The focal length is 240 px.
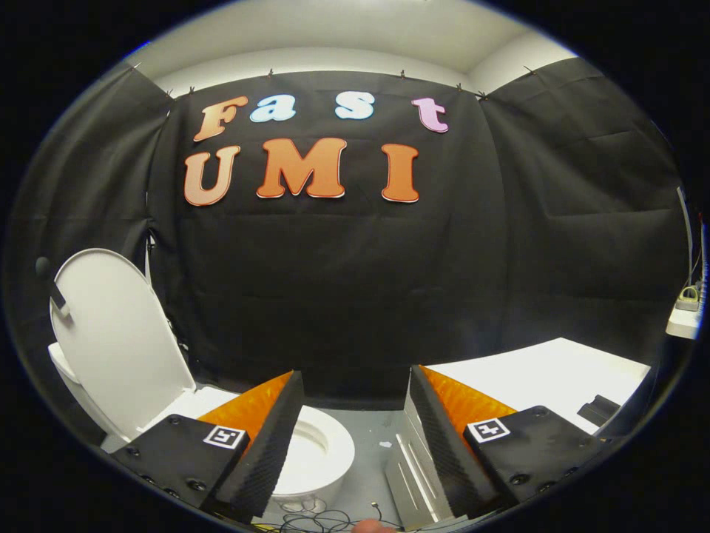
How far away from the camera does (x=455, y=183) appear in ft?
3.110

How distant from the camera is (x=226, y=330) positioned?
3.322 feet

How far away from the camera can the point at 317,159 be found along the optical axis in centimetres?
92.3

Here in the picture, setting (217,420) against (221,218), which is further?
(221,218)

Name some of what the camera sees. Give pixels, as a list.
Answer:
- white table (541, 378)
- grey floor (370, 444)
- white oval toilet lid (115, 337)

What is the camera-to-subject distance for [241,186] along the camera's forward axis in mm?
933

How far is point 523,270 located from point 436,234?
49.4cm

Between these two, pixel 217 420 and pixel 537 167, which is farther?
pixel 537 167

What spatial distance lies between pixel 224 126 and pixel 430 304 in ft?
4.619

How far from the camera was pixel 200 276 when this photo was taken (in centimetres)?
97.3

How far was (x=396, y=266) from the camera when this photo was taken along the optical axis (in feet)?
3.194

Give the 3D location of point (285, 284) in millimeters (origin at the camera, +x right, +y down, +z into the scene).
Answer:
(-288, 85, 978)

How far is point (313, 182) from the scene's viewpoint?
933 millimetres

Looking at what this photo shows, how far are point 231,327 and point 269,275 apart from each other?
36.7 cm

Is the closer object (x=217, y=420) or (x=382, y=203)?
(x=217, y=420)

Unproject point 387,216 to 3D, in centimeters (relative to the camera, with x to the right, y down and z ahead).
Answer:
(13.2, -23.2, 95.6)

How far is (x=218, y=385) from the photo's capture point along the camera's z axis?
1056 mm

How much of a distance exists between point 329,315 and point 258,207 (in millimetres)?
606
